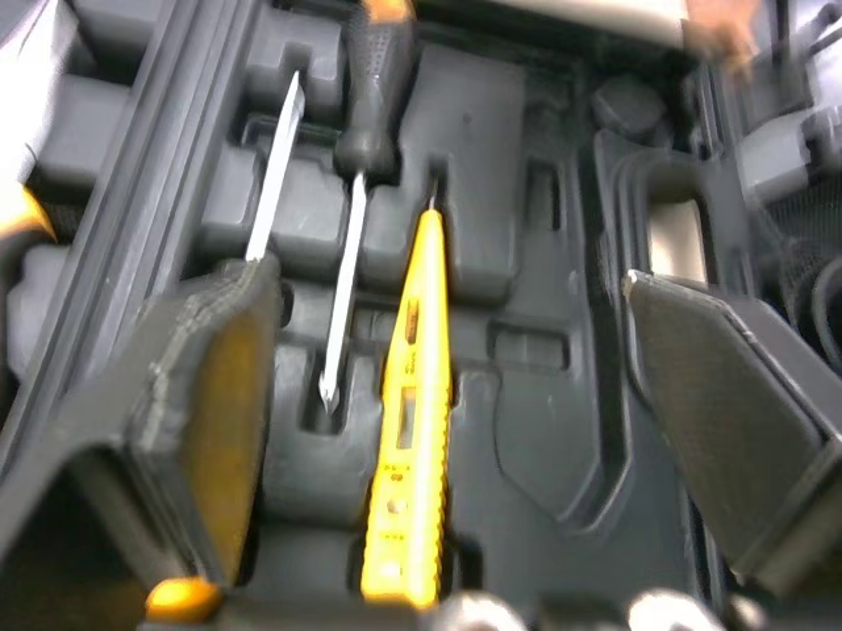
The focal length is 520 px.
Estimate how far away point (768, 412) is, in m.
0.064
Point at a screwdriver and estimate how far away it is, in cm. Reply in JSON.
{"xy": [366, 158], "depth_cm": 16.8}
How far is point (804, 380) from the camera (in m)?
0.062
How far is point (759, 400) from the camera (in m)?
0.065
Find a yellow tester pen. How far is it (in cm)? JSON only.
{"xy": [401, 526], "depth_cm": 11.9}
